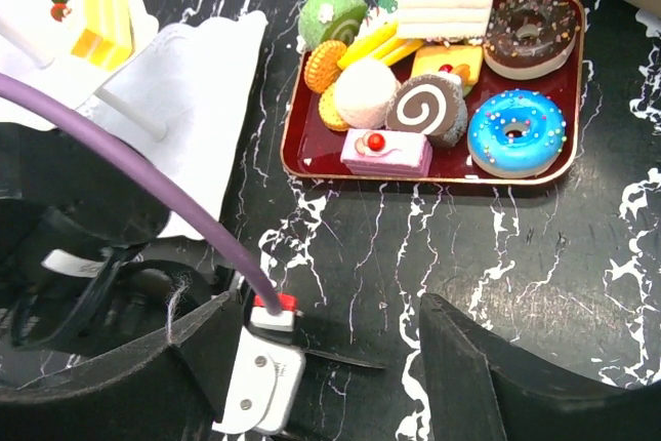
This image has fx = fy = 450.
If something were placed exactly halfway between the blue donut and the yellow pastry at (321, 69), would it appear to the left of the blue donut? Yes
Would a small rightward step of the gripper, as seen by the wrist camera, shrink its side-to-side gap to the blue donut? Yes
